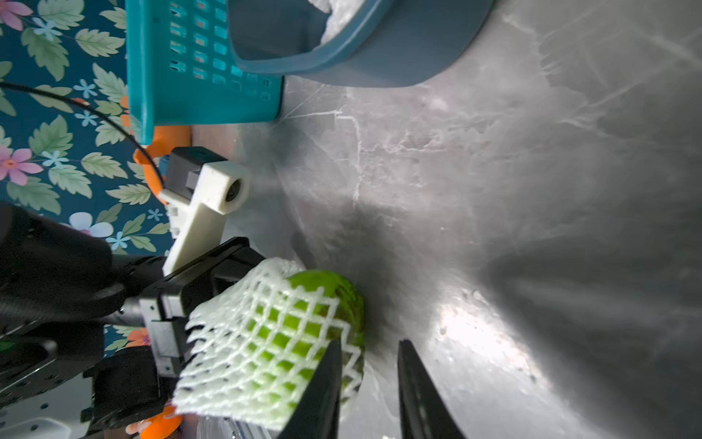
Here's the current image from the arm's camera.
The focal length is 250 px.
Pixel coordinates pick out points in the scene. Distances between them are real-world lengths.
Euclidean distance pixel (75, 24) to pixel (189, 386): 71 centimetres
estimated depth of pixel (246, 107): 22 centimetres
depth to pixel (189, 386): 13 centimetres
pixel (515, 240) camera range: 11 centimetres
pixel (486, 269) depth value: 11 centimetres
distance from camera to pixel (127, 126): 55 centimetres
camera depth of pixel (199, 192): 17 centimetres
